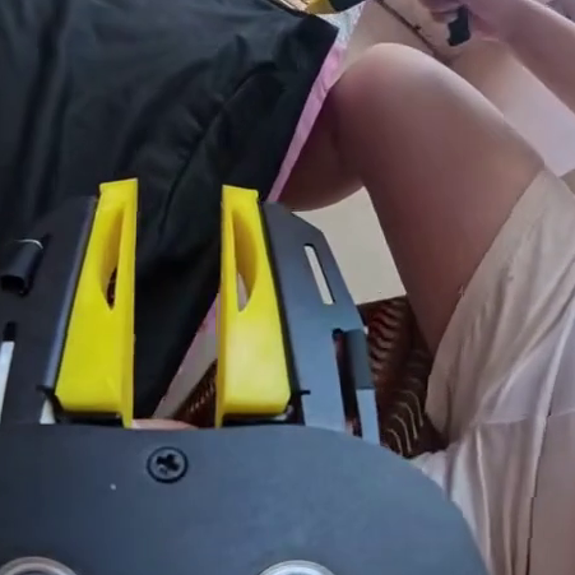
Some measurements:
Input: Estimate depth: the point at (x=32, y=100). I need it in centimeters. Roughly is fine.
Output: The depth is 18 centimeters.
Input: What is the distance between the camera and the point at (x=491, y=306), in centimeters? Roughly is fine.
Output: Maybe 30 centimeters.
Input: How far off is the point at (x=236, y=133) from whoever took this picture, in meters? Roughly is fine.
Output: Approximately 0.26 meters.
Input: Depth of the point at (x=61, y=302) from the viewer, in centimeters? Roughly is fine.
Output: Estimated at 7 centimeters.
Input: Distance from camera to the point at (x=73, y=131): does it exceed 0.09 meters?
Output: yes
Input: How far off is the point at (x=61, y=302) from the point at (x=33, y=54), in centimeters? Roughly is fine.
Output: Roughly 24 centimeters in a straight line.
